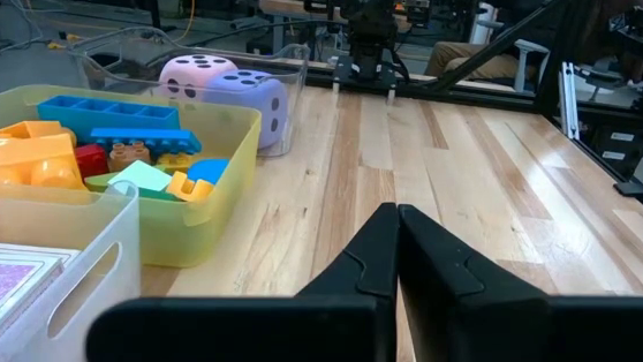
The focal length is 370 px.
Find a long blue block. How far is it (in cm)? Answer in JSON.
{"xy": [82, 113], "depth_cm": 37.0}
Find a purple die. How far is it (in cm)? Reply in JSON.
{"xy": [256, 91], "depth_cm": 42.2}
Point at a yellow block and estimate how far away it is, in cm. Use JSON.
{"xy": [193, 190], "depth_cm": 30.4}
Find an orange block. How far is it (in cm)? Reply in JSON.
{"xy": [33, 160], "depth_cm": 28.0}
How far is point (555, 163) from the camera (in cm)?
55.5
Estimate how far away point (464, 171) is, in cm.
49.5
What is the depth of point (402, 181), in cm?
45.0
